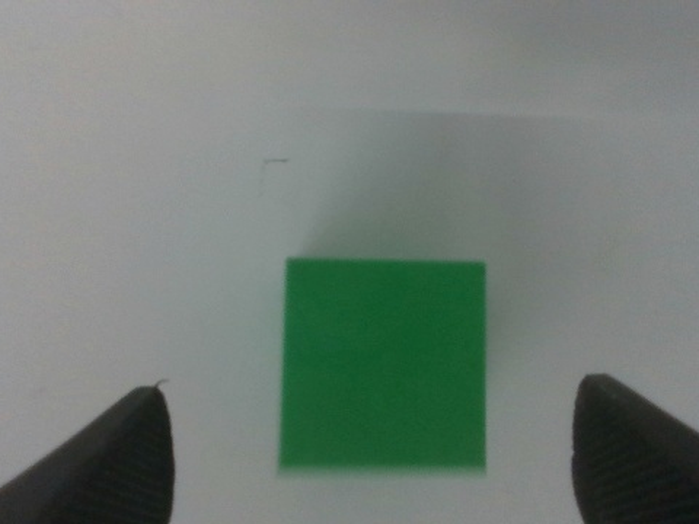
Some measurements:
Taking depth into account, what's the distance between the spot at pixel 468,101 and the spot at pixel 273,405?
1) 11.4cm 2) 7.4cm
1
Taking depth into account, what's the distance between the spot at pixel 495,157 and the spot at pixel 488,165?
0.3cm.
Taking depth into account, what's the distance between the spot at pixel 182,224 and the spot at pixel 615,411?
1) 10.2cm 2) 7.3cm 3) 5.2cm 4) 14.3cm
4
